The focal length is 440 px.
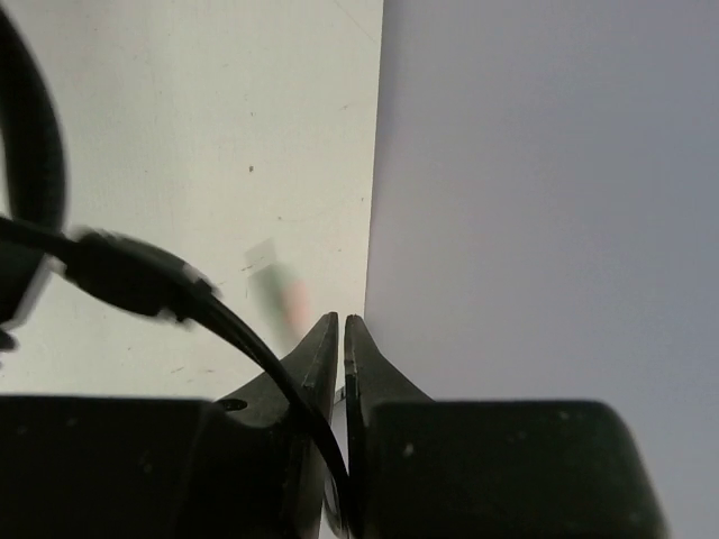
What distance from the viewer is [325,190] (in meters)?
0.568

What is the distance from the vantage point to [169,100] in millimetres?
380

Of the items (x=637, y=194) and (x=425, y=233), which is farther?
(x=425, y=233)

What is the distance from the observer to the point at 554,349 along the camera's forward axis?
553mm

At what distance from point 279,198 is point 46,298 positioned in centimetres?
25.0

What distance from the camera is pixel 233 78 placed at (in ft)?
1.380

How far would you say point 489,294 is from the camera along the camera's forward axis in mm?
589

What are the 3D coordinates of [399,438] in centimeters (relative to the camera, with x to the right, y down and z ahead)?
(0.3, 1.2, 3.2)

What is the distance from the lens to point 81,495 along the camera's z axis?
3.0 centimetres

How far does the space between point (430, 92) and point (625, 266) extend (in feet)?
1.014

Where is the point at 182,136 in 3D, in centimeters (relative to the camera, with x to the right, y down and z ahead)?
(-16.2, -12.8, 39.9)

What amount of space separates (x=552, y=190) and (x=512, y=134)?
0.260 feet

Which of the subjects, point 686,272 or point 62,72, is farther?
point 686,272

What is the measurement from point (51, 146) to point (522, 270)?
0.520m

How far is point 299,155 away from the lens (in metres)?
0.516

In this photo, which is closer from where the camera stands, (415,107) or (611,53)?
(611,53)

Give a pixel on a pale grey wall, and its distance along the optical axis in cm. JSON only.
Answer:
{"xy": [539, 168], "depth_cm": 50.0}

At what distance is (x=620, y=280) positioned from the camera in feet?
1.580
